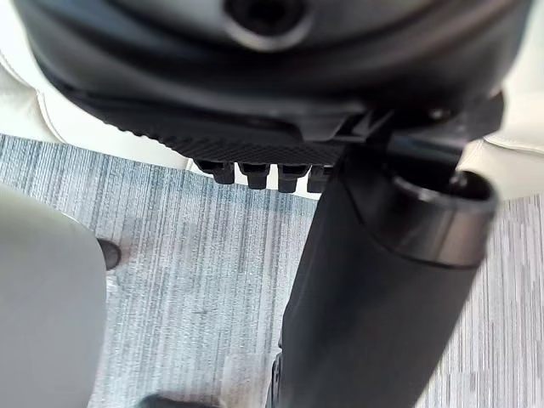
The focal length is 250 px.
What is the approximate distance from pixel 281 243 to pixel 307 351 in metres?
0.604

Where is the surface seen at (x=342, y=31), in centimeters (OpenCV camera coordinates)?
(0.9, -2.7, 3.7)

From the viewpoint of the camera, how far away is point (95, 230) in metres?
0.508

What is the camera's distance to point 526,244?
1113 mm

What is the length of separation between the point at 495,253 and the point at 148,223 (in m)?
1.246

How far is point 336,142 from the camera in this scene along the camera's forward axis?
0.054 meters

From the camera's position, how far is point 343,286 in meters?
0.049

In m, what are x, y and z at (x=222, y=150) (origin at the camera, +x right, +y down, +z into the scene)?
(-0.017, -0.019, 0.071)

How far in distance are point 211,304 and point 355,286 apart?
0.591 m

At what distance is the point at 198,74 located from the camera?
0.043 metres

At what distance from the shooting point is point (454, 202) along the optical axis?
42 mm

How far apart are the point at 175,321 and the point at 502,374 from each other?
122.1cm

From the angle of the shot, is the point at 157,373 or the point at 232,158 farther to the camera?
the point at 157,373

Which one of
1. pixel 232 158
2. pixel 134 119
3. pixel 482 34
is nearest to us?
pixel 482 34

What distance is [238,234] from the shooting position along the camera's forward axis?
61.8 centimetres

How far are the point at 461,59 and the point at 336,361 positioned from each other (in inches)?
2.39

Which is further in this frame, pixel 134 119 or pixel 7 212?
pixel 7 212

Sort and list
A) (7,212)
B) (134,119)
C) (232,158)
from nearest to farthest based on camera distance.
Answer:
1. (134,119)
2. (232,158)
3. (7,212)

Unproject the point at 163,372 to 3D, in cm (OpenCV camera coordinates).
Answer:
(-24.9, 32.5, 52.8)

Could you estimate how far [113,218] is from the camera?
1.708 feet

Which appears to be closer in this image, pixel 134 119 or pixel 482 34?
pixel 482 34

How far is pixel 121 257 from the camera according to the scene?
521 mm

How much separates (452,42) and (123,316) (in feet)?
2.074
